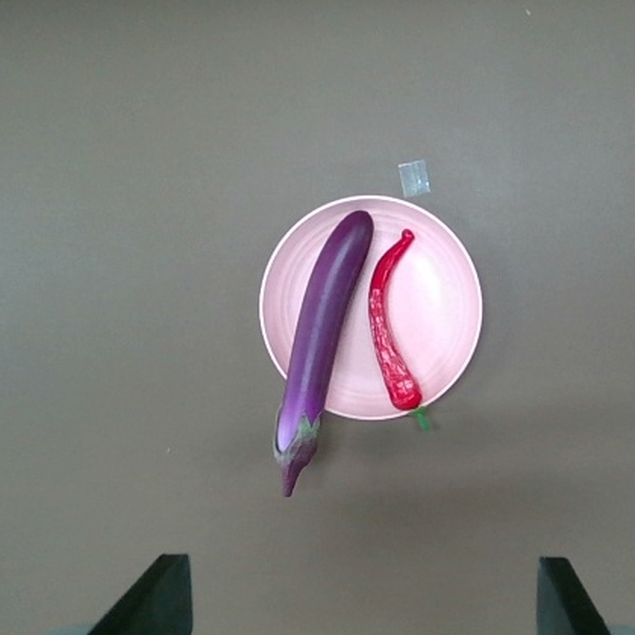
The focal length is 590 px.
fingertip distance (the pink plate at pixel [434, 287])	38.5 cm
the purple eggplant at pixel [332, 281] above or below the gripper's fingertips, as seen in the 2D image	above
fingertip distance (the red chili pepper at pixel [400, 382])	34.7 cm
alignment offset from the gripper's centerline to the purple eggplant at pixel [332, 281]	left 5.1 cm, then up 8.9 cm
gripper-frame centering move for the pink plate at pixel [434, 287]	right 3.7 cm, then up 8.4 cm
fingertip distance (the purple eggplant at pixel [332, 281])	36.1 cm
